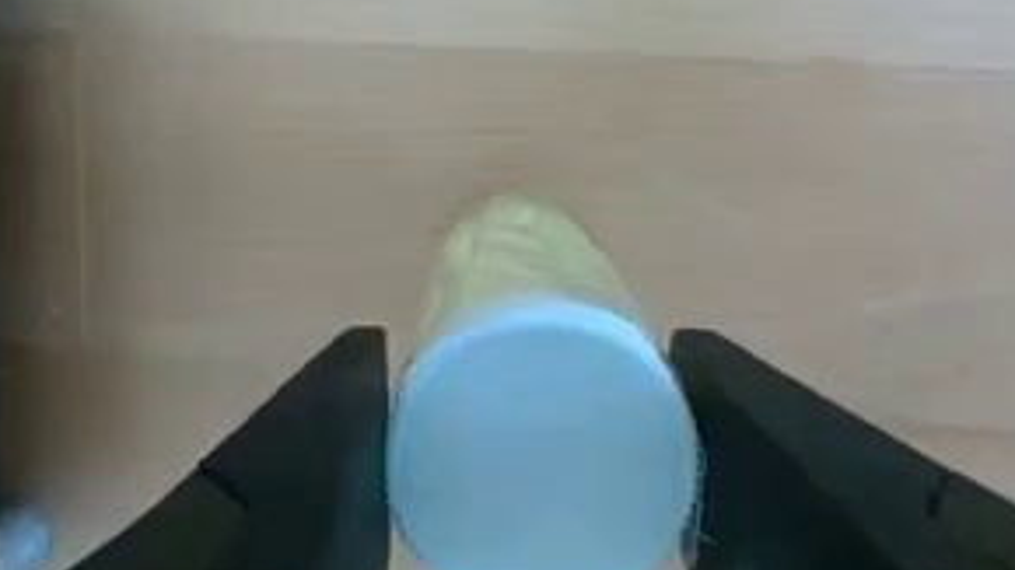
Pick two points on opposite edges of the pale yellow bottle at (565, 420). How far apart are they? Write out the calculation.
Real size ≈ 2.5 cm
Endpoints: (402, 372), (697, 460)
Size in pixels = √((697 - 402)² + (460 - 372)²) = 308 px
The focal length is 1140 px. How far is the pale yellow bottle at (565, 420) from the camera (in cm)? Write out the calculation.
Depth = focal length × real size / size in pixels = 1140 × 2.5 / 308 = 9.3 cm
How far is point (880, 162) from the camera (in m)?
0.147
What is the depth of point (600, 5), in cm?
15.1
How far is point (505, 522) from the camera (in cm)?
9.3
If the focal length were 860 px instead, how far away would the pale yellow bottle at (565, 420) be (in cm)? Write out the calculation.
Depth = focal length × real size / size in pixels = 860 × 2.5 / 308 = 7.0 cm
